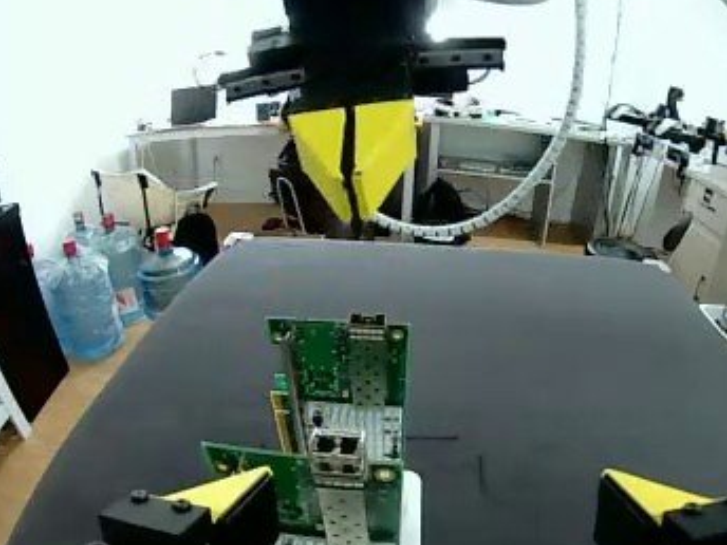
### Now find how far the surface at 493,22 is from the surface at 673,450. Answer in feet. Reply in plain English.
Roughly 9 feet in a straight line.

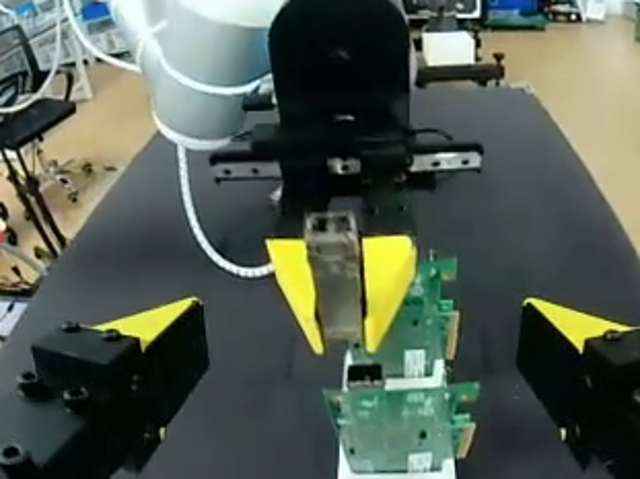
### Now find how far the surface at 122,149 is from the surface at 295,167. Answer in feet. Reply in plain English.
Roughly 8 feet in a straight line.

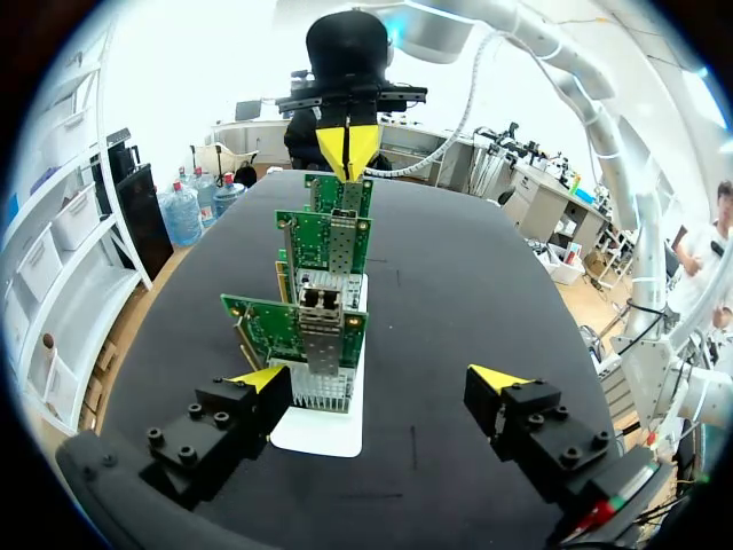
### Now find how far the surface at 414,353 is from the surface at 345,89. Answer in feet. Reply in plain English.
Roughly 1 foot in a straight line.

